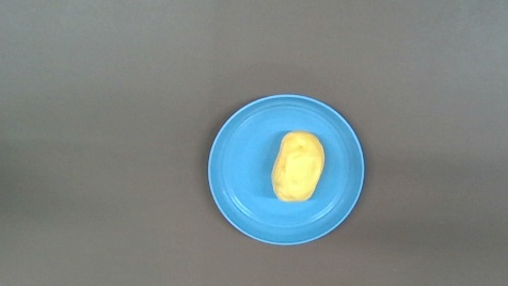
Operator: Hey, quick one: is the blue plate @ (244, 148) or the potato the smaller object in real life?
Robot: the potato
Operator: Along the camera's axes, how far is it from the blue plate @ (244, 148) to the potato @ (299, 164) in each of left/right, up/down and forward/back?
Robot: 6.8 cm to the right, 2.3 cm down, 4.2 cm back
